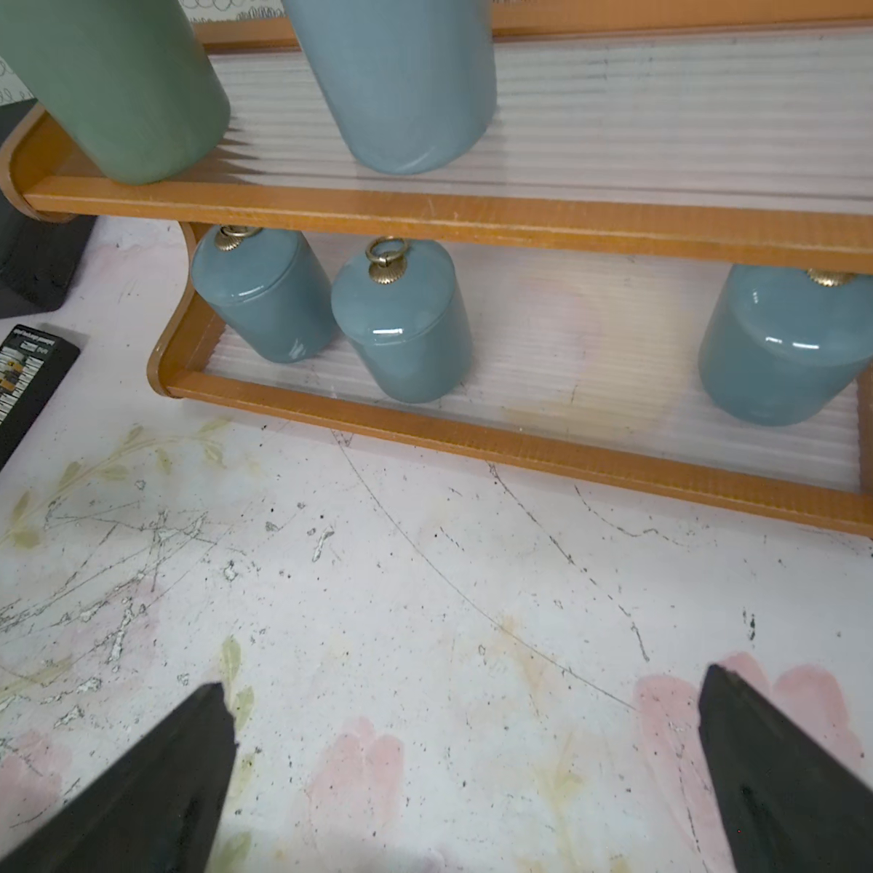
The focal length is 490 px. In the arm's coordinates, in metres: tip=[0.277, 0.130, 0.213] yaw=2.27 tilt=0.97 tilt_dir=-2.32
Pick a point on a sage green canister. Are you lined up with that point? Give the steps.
Sage green canister: pixel (399, 301)
Going straight down, the gripper lands at: (529, 707)
Gap right in the image ≈ -0.053 m
Gap up in the image ≈ 0.181 m
Image right, in the arm's axes = (cos(yaw), sin(yaw)) = (cos(2.27), sin(2.27)) = (-0.644, 0.765)
Image up, in the arm's axes = (-sin(yaw), cos(yaw)) = (-0.765, -0.644)
Move = gap right × image right + gap up × image up = -0.053 × (-0.644, 0.765) + 0.181 × (-0.765, -0.644) = (-0.104, -0.157) m
Goal = tip + move = (0.277, 0.130) + (-0.104, -0.157) = (0.173, -0.027) m
Distance to move = √((-0.104)² + (-0.157)²) = 0.188 m
Lined up (within 0.02 m)? 0.188 ≥ 0.02, so no
